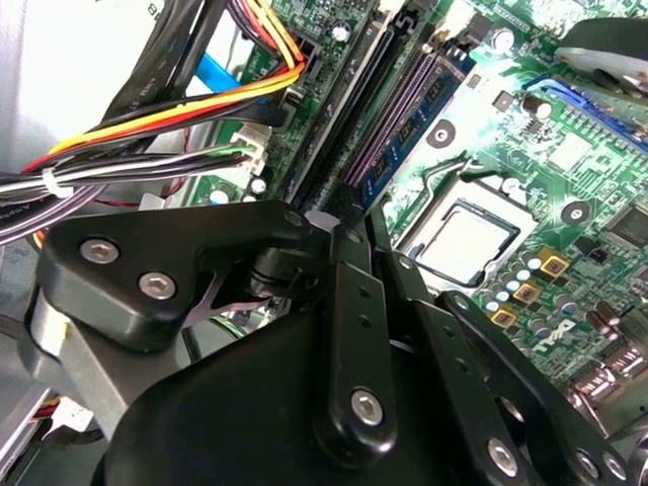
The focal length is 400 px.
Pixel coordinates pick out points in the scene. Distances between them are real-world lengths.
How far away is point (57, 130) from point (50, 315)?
0.470 ft

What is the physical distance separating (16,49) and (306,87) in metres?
0.123

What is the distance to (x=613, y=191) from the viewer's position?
174 mm

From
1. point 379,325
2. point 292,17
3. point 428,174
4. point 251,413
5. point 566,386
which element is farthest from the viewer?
point 566,386

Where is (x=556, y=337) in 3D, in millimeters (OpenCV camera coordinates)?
(129, 54, 220)

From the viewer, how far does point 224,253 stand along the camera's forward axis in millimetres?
98

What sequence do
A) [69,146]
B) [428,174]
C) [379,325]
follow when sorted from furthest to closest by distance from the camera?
[428,174] > [69,146] > [379,325]

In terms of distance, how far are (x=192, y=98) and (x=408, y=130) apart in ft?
0.263

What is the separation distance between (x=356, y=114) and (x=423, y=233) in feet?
0.201

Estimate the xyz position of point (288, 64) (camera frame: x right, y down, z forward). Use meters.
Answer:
(-0.011, -0.053, 0.121)

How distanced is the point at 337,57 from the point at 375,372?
11.7 cm

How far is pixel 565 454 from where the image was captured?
80 mm

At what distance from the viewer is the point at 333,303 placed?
9.0cm

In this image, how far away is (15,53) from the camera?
0.543 feet

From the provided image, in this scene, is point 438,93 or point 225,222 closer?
point 225,222

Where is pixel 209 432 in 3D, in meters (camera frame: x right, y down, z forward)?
(-0.017, 0.028, 0.059)

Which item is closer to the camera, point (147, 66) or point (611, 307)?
point (147, 66)

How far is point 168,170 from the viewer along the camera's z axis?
0.124 m

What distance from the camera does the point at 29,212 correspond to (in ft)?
0.400

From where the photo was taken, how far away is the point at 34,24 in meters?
0.160

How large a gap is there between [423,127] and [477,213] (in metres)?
0.054

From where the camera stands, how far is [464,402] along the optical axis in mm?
76

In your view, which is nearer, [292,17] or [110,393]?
[110,393]
